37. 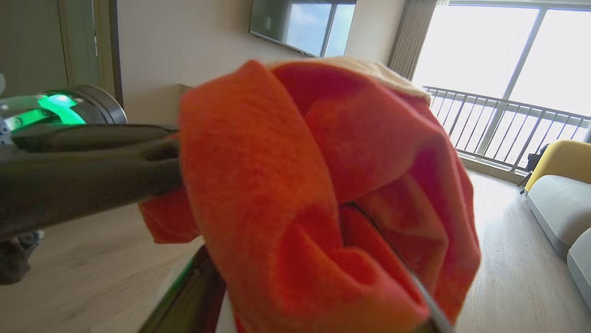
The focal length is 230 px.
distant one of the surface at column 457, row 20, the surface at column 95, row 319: the surface at column 457, row 20
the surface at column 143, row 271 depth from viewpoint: 0.71 m
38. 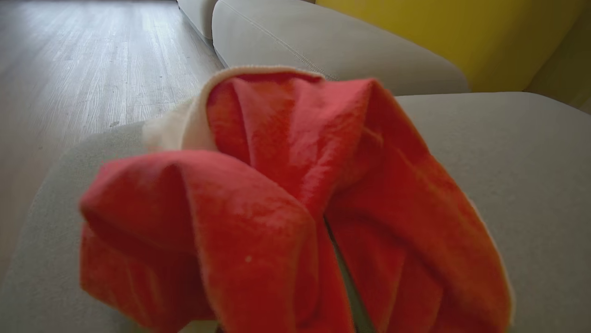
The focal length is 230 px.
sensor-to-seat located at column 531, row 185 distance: 0.23 m
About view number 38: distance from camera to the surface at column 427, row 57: 0.62 m
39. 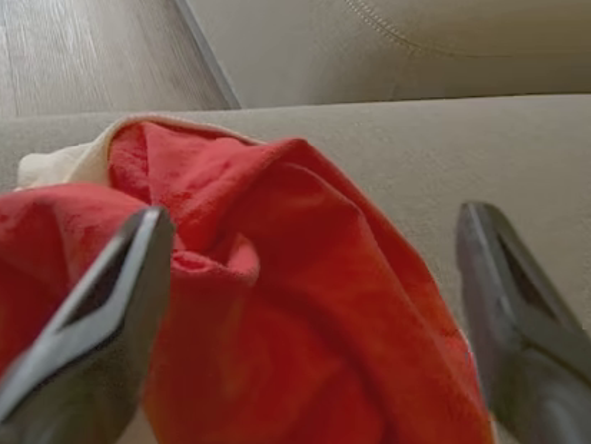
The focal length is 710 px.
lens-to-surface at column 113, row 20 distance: 1.15 m
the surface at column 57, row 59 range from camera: 1.04 m
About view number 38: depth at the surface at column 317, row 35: 0.64 m
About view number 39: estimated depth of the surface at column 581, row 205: 0.40 m
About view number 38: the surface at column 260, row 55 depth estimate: 0.71 m
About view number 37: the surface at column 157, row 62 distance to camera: 1.30 m
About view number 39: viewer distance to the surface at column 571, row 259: 0.37 m
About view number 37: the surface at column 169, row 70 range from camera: 1.36 m
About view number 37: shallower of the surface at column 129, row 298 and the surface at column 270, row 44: the surface at column 129, row 298
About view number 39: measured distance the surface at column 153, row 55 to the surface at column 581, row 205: 0.83 m
